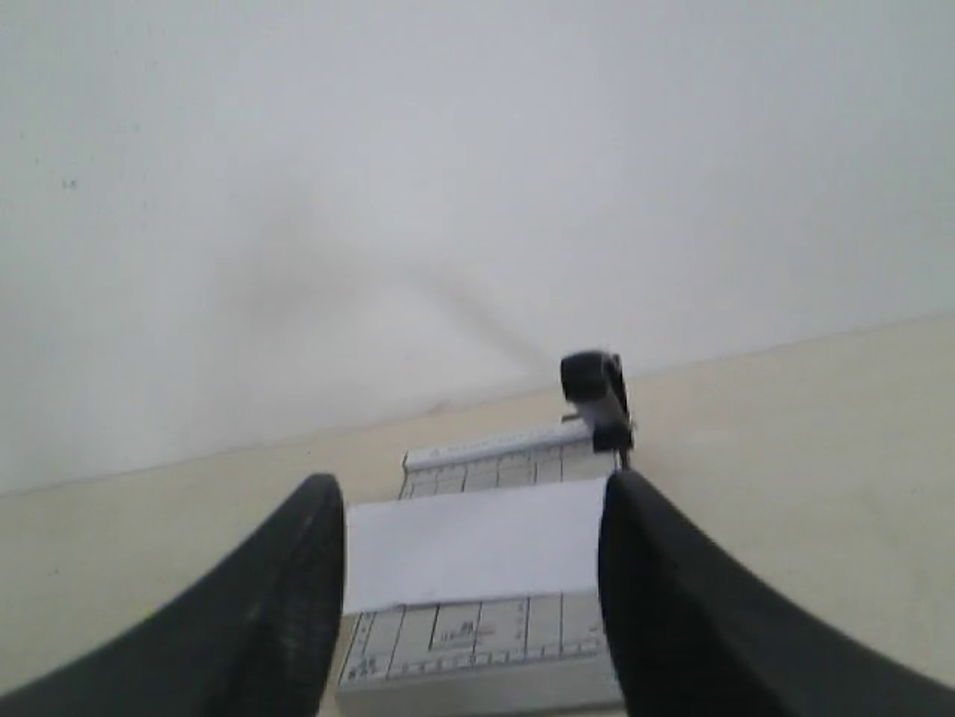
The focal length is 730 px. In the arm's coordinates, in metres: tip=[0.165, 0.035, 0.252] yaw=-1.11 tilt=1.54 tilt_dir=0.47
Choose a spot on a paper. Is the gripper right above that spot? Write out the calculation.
Paper: pixel (470, 550)
Going straight down, the gripper lands: below the picture
Error right in the picture ≈ -0.071 m
Error up in the picture ≈ 0.311 m
Picture right, in the arm's axes = (cos(yaw), sin(yaw)) = (cos(-1.11), sin(-1.11)) = (0.445, -0.896)
Picture up, in the arm's axes = (-sin(yaw), cos(yaw)) = (0.896, 0.445)
Move = error right × picture right + error up × picture up = -0.071 × (0.445, -0.896) + 0.311 × (0.896, 0.445) = (0.247, 0.202) m
New position = tip + move = (0.165, 0.035) + (0.247, 0.202) = (0.412, 0.237) m
Length of the move = √(0.247² + 0.202²) = 0.319 m
Lined up (within 0.02 m)? 0.319 ≥ 0.02, so no
